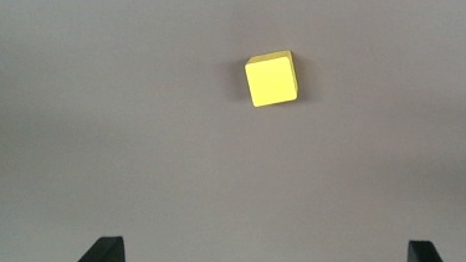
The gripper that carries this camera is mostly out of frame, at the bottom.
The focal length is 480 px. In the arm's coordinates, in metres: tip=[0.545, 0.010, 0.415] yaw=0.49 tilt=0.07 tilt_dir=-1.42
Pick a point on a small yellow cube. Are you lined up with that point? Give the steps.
Small yellow cube: pixel (270, 72)
Where the gripper would land: (298, 64)
Offset right in the image: about -0.029 m
Offset up in the image: about -0.001 m
Image right, in the arm's axes = (cos(yaw), sin(yaw)) = (cos(0.49), sin(0.49)) = (0.882, 0.471)
Image up, in the arm's axes = (-sin(yaw), cos(yaw)) = (-0.471, 0.882)
Move = offset right * image right + offset up * image up = -0.029 * (0.882, 0.471) + (-0.001) * (-0.471, 0.882) = (-0.025, -0.015) m
Target = tip + move = (0.545, 0.010) + (-0.025, -0.015) = (0.520, -0.005) m
Distance to move = sqrt((-0.025)^2 + (-0.015)^2) = 0.029 m
Lined up (within 0.02 m)? 0.029 >= 0.02, so no
